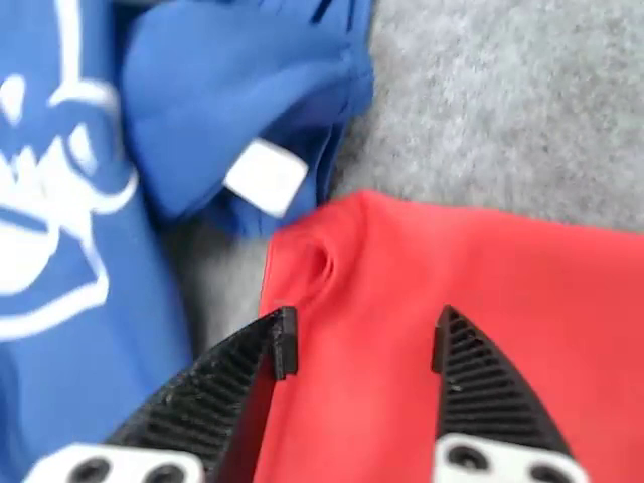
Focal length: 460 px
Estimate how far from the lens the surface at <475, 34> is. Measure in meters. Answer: Approx. 0.143 meters.
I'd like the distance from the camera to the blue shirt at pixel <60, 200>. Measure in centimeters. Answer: Approx. 11.4 centimeters.
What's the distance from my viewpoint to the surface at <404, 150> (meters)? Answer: Approx. 0.147 meters.
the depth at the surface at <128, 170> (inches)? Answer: Approx. 4.3 inches.
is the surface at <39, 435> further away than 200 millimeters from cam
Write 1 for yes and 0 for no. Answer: 0
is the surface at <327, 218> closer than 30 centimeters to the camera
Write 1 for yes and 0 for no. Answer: 1
